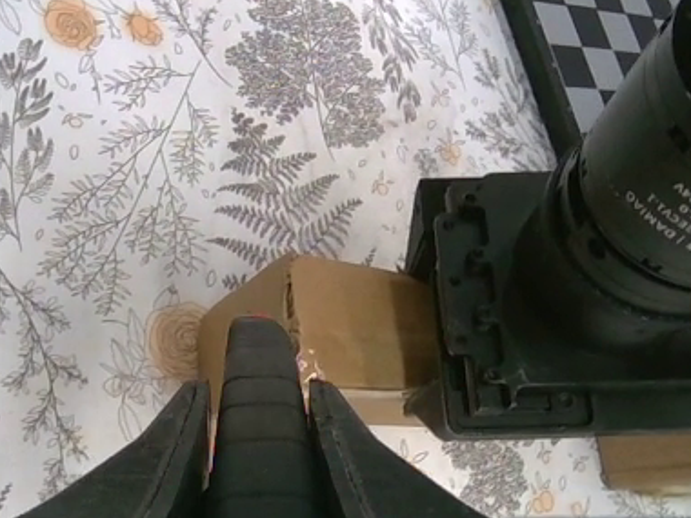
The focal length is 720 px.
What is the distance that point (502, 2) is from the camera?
559 mm

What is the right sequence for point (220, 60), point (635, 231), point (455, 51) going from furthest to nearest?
1. point (455, 51)
2. point (220, 60)
3. point (635, 231)

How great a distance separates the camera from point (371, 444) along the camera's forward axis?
10.5 centimetres

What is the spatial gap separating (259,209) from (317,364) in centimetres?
14.7

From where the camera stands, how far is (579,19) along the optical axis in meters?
0.570

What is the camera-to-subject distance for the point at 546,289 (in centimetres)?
22.0

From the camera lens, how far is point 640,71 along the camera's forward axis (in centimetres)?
16.2

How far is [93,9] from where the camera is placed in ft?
1.217

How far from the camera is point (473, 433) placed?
234 mm

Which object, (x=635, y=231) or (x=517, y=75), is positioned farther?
(x=517, y=75)

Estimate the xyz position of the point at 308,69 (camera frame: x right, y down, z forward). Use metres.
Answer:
(-0.023, -0.113, 0.436)

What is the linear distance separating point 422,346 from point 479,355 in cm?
5.0

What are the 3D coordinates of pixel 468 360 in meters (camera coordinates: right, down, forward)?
(0.039, 0.033, 0.232)

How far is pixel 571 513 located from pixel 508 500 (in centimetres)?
4.8

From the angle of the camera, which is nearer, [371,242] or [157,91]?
[157,91]

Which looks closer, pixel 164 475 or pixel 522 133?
pixel 164 475

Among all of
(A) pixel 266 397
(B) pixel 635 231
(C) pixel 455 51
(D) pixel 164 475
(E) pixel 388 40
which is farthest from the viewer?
(C) pixel 455 51

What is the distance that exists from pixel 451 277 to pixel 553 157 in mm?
316

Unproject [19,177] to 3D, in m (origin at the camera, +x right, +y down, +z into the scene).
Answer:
(-0.150, -0.038, 0.317)

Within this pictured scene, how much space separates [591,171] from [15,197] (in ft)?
0.814

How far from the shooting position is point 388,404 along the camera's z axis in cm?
28.7

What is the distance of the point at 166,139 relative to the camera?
14.42 inches

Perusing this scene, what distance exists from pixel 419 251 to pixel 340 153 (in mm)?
158
